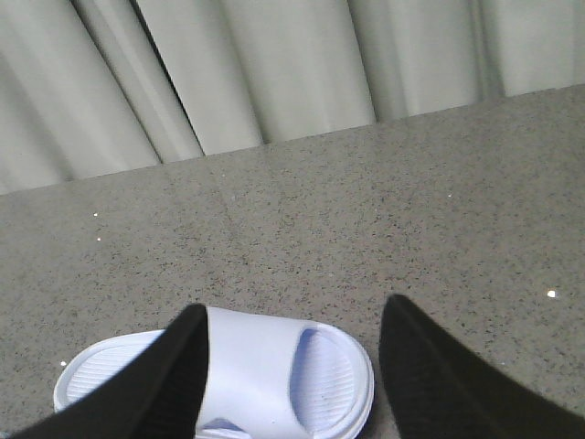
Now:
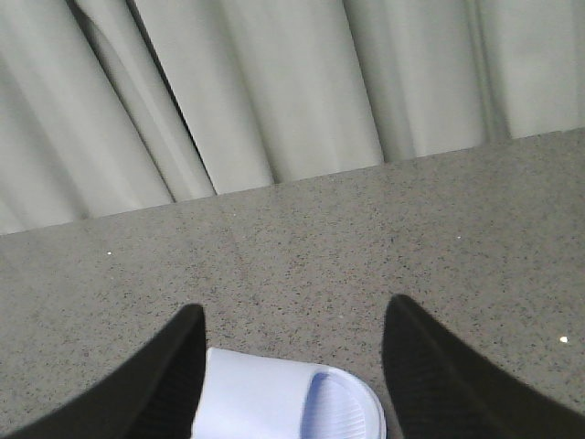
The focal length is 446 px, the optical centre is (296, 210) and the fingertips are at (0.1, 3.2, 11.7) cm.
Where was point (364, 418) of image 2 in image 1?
[353, 371]
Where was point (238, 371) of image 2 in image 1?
[227, 328]
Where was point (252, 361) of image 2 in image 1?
[242, 319]
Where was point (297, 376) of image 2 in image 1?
[286, 332]
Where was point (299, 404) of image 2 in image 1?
[288, 360]
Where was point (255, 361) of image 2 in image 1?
[245, 319]
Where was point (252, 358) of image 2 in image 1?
[242, 315]
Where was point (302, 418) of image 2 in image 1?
[291, 373]
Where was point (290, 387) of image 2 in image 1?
[279, 343]
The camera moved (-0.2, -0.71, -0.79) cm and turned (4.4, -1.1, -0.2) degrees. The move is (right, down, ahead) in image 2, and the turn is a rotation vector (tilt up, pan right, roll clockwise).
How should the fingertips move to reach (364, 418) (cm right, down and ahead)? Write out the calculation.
Match in image 1: (353, 371)
Lens distortion: small
With the camera's turn undone = (353, 371) rotated by (-4.4, 1.1, 0.2) degrees = (363, 412)
Parallax in y = 412 − 418 = -6 px, too small to triangulate
Estimated depth ≈ 28.8 cm
Right of the camera = (x − centre x) × depth / focal length = (364 − 296) × 28.8 / 446 = 4.4 cm
Down from the camera = (y − centre y) × depth / focal length = (418 − 210) × 28.8 / 446 = 13.4 cm
Offset = (right, down, depth) − fingertips = (4.4, 13.4, 28.8) − (0.1, 3.2, 11.7) = (4.3, 10.2, 17.1) cm
Between the fingers? no
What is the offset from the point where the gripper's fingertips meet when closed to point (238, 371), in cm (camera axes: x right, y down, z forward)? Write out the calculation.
Match in image 1: (227, 328)
Lens distortion: small
With the camera's turn undone = (227, 328) rotated by (-4.4, 1.1, 0.2) degrees = (234, 365)
Parallax in y = 365 − 371 = -6 px, too small to triangulate
Estimated depth ≈ 31.2 cm
Right of the camera = (x − centre x) × depth / focal length = (238 − 296) × 31.2 / 446 = -4.1 cm
Down from the camera = (y − centre y) × depth / focal length = (371 − 210) × 31.2 / 446 = 11.3 cm
Offset = (right, down, depth) − fingertips = (-4.1, 11.3, 31.2) − (0.1, 3.2, 11.7) = (-4.2, 8.1, 19.5) cm
Between the fingers? no
